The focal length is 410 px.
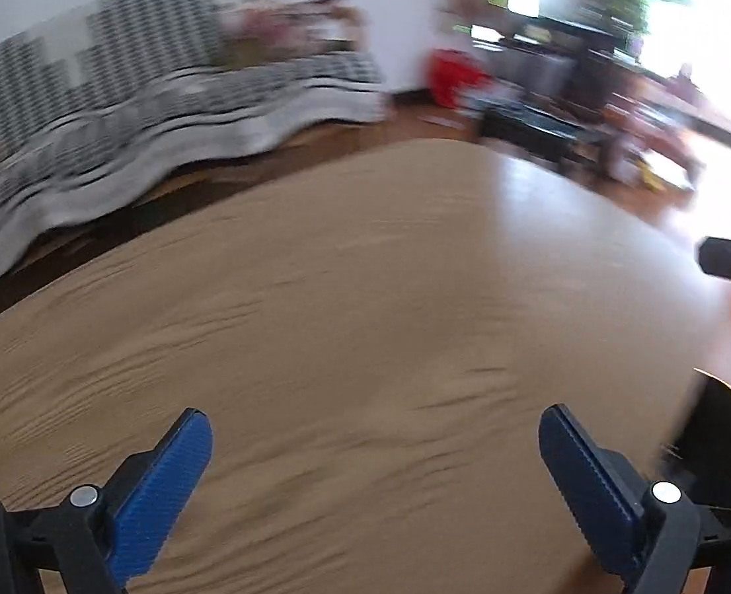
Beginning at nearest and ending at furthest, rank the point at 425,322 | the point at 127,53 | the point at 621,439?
the point at 621,439 < the point at 425,322 < the point at 127,53

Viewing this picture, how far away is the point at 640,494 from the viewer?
0.063 m

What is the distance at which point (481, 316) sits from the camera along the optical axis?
1.064ft

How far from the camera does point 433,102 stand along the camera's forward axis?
2.275 metres

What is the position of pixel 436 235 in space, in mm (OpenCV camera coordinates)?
(73, -64, 414)

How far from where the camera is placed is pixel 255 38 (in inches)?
45.81

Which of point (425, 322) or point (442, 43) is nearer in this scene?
point (425, 322)

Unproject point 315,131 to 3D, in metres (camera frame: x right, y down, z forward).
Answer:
(-0.151, -0.498, 1.147)

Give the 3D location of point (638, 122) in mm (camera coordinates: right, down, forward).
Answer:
(1127, -722, 1288)

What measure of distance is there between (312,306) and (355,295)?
0.126ft

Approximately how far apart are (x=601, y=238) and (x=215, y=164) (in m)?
0.959

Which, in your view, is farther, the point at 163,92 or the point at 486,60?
the point at 486,60

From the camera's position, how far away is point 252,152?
104.7 centimetres

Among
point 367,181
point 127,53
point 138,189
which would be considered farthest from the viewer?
point 127,53

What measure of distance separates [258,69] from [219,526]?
3.865ft

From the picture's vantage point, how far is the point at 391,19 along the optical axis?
6.069ft

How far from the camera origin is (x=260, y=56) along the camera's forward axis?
1.212m

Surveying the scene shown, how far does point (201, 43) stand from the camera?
122.6 cm

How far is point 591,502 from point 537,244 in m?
0.357

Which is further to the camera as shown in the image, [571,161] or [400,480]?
[571,161]

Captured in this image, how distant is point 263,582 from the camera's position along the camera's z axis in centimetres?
18.1

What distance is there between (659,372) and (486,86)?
8.002ft

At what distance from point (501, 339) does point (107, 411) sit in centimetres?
32.1
